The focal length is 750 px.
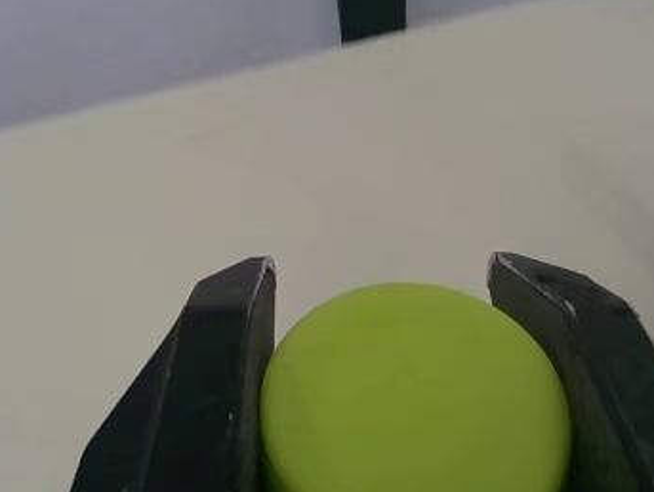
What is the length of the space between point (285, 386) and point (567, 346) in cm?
2.8

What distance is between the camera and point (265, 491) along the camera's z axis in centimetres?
7.4

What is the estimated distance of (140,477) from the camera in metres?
0.06

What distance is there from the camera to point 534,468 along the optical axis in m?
0.07

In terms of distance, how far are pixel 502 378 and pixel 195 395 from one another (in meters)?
0.03

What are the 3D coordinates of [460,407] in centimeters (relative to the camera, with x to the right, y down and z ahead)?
(1.3, 1.5, 7.3)

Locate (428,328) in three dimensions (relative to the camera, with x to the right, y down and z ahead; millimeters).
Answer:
(11, 9, 81)

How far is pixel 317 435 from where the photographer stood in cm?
7.2

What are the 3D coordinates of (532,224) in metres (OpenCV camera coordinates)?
(0.108, -0.012, 0.394)

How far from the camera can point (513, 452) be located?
0.229ft

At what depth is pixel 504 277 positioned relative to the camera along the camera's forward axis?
0.303ft

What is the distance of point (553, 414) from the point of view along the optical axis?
0.237 feet

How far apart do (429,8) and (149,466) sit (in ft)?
2.32

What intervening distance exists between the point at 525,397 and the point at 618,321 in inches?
0.50

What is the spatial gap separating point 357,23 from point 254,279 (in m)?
0.64

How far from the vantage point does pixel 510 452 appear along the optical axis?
0.07m

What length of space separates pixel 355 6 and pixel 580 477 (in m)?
0.65

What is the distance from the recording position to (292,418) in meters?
0.07
